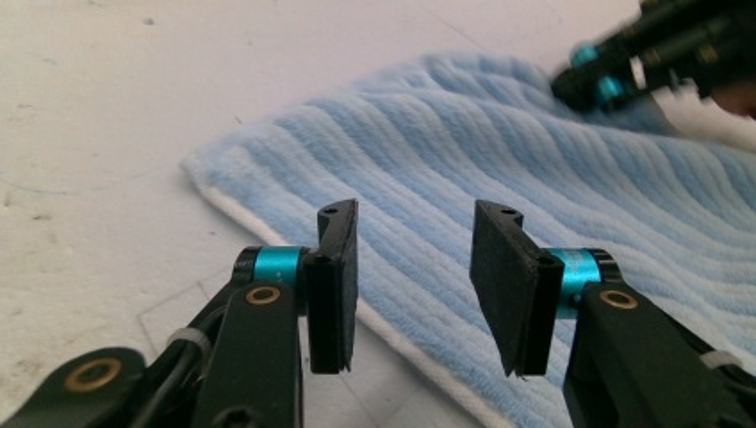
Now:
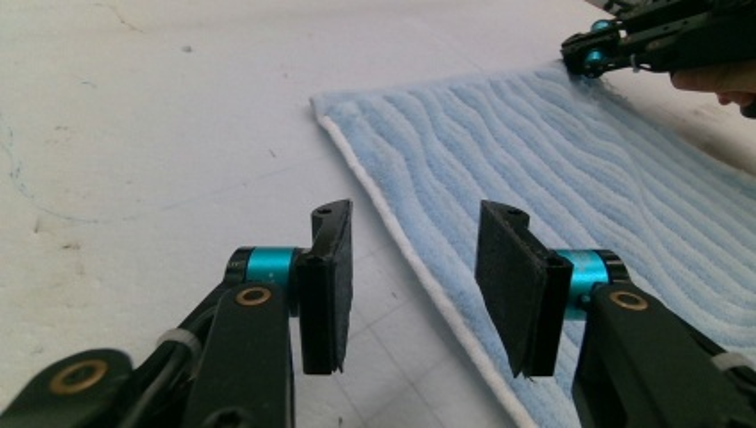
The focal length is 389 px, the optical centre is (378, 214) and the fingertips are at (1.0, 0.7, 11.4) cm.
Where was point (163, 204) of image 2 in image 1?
[130, 173]
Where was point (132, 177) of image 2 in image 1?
[99, 150]
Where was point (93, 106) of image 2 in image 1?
[55, 82]
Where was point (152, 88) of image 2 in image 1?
[115, 62]
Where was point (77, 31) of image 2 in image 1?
[34, 8]
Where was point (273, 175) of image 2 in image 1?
[240, 141]
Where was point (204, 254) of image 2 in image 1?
[173, 217]
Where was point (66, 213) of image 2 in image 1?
[35, 186]
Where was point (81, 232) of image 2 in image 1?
[50, 204]
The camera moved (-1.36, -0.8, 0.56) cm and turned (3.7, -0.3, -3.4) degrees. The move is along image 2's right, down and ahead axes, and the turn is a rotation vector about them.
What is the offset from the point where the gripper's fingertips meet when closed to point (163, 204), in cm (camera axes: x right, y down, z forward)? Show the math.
Match in image 1: (130, 173)
Lens distortion: small
Corrected for the turn = (130, 173) rotated by (-3.7, 0.3, 3.4) degrees = (136, 184)
Parallax in x = 136 - 163 = -27 px
Pixels from centre = 136 - 378 = -242 px
Depth = (focal length * move right - pixels from centre * move ahead) / parallax = (389 * (-1.36) - (-242) * 0.56) / (-27) = (-529.04 - (-135.52)) / (-27) = -393.52 / (-27) = 14.6 cm
Right of the camera = (x - centre x) * depth / focal length = (163 - 378) * 14.6 / 389 = -8.1 cm
Down from the camera = (y - centre y) * depth / focal length = (204 - 214) * 14.6 / 389 = -0.4 cm
From the fingertips = (right, down, depth) - fingertips = (-8.1, -0.4, 14.6) - (1.0, 0.7, 11.4) = (-9.1, -1.1, 3.2) cm
Is that point where the fingertips would close? no
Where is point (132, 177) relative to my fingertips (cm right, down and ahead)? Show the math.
Match in image 1: (99, 150)
Lens distortion: small
Corrected for the turn = (99, 150) rotated by (-3.7, 0.3, 3.4) degrees = (108, 160)
Parallax in x = 108 - 132 = -24 px
Pixels from centre = 108 - 378 = -270 px
Depth = (focal length * move right - pixels from centre * move ahead) / parallax = (389 * (-1.36) - (-270) * 0.56) / (-24) = (-529.04 - (-151.2)) / (-24) = -377.84 / (-24) = 15.7 cm
Right of the camera = (x - centre x) * depth / focal length = (132 - 378) * 15.7 / 389 = -9.9 cm
Down from the camera = (y - centre y) * depth / focal length = (177 - 214) * 15.7 / 389 = -1.5 cm
From the fingertips = (right, down, depth) - fingertips = (-9.9, -1.5, 15.7) - (1.0, 0.7, 11.4) = (-10.9, -2.2, 4.3) cm
Is that point where the fingertips would close? no
